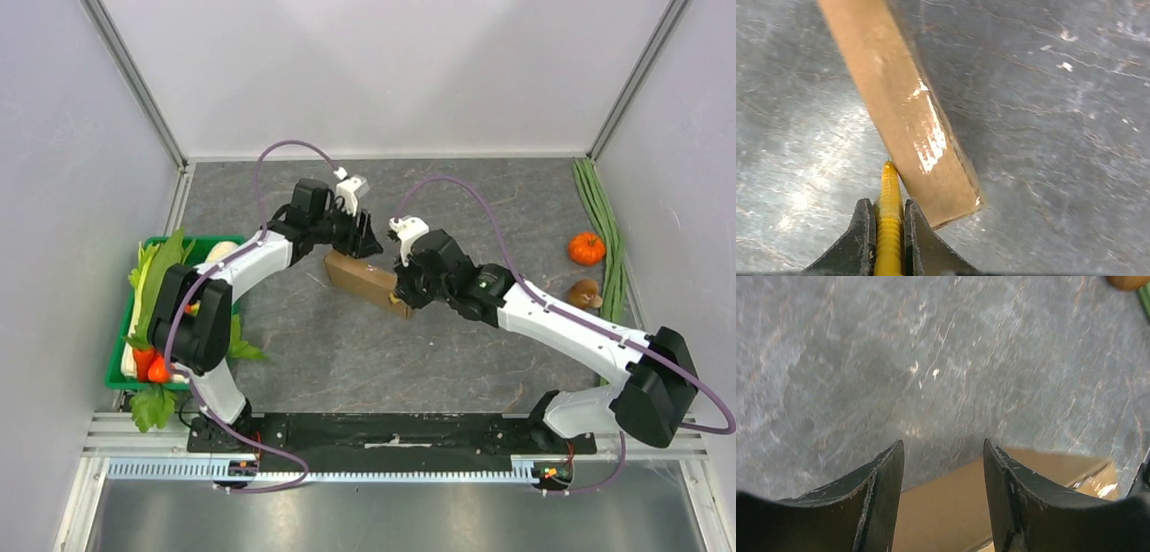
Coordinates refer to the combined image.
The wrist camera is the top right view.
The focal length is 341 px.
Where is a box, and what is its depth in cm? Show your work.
Position in the image: (890, 89)
Edge pixels: (862, 98), (922, 69)
Apparent size = sqrt((922 - 862)^2 + (98 - 69)^2) = 67 px
True size ≈ 3.2 cm
Distance = focal length * true size / apparent size = 341 * 3.2 / 67 = 16.3 cm
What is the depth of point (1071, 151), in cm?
28.0
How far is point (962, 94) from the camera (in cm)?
29.0
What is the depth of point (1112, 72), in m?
0.273
